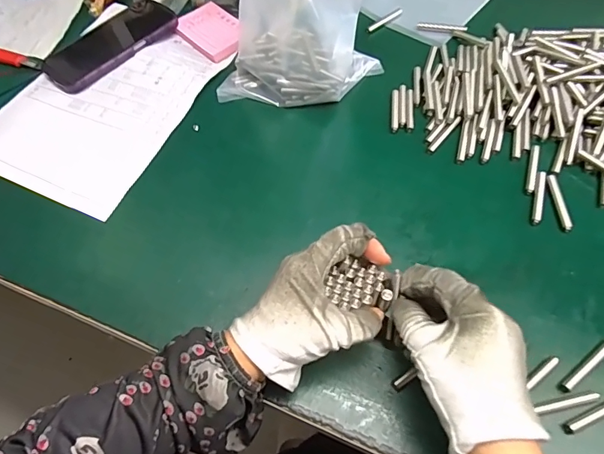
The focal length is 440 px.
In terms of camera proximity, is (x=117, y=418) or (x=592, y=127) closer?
(x=117, y=418)

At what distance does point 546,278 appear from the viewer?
0.379 m

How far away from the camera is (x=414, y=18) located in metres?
0.574

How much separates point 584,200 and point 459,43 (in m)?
0.245

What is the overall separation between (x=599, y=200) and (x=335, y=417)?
308mm

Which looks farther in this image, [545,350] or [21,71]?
[21,71]

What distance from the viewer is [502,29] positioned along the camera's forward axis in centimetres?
54.2

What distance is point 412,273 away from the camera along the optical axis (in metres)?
0.314

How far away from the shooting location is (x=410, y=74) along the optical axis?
513 mm

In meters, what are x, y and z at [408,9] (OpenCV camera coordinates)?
(0.139, -0.284, 0.582)

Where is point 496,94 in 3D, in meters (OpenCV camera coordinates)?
(0.204, -0.139, 0.473)

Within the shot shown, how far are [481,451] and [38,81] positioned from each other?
1.939 ft

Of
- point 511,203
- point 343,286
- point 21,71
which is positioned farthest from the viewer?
point 21,71

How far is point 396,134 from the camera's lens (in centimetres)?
46.9

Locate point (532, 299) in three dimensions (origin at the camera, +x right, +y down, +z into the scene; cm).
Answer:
(18.6, 5.9, 36.8)

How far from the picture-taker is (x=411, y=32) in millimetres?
560

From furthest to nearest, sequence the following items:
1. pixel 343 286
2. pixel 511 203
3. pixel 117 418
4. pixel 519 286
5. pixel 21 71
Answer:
pixel 21 71
pixel 511 203
pixel 519 286
pixel 343 286
pixel 117 418

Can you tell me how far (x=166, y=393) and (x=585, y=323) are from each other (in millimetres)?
318

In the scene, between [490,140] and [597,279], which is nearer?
[597,279]

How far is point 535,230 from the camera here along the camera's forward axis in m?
0.402

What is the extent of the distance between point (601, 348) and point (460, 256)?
0.118 m

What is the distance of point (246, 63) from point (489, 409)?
407 millimetres

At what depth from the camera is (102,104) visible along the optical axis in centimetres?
50.3
